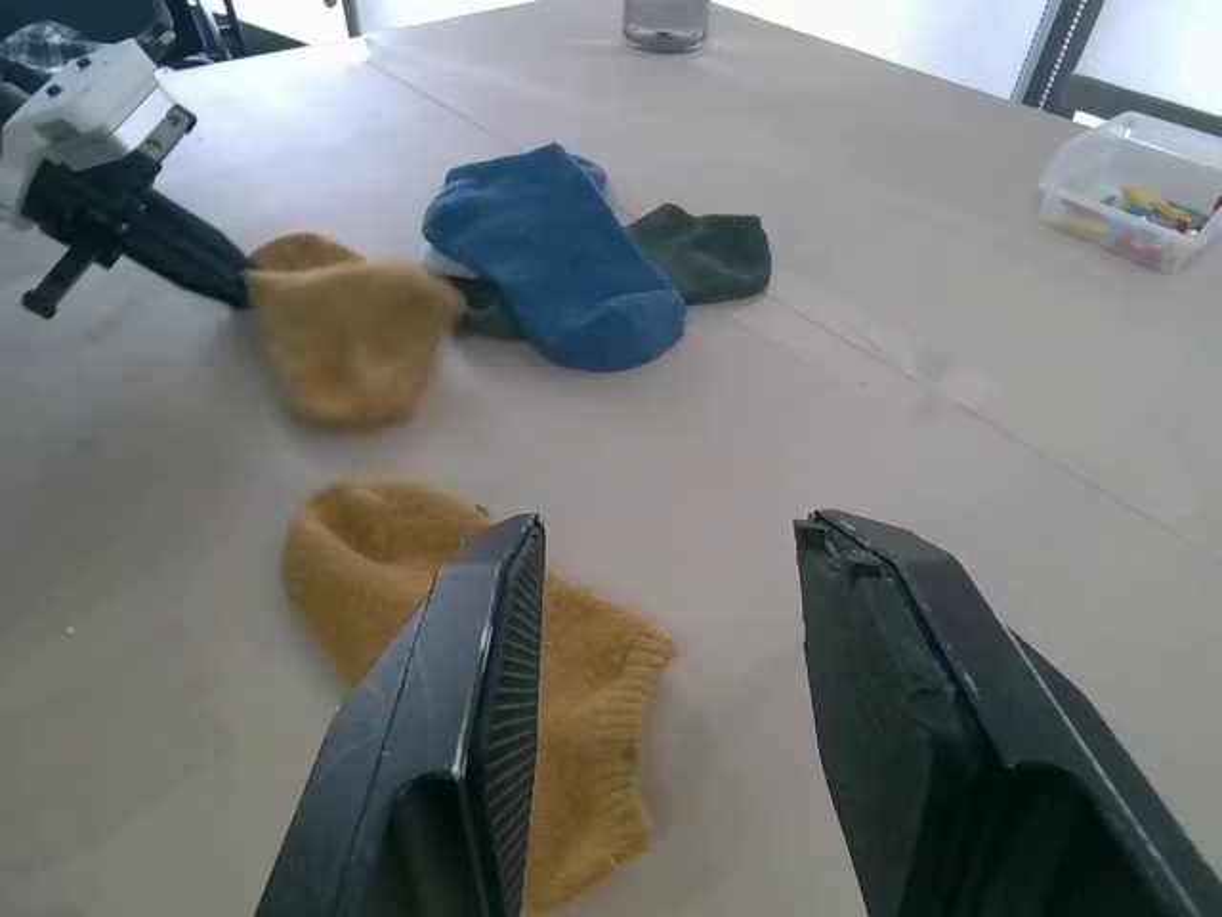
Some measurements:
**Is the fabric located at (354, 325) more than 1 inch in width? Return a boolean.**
true

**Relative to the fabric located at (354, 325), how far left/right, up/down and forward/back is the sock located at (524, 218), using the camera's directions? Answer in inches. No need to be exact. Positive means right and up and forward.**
3, 2, 2

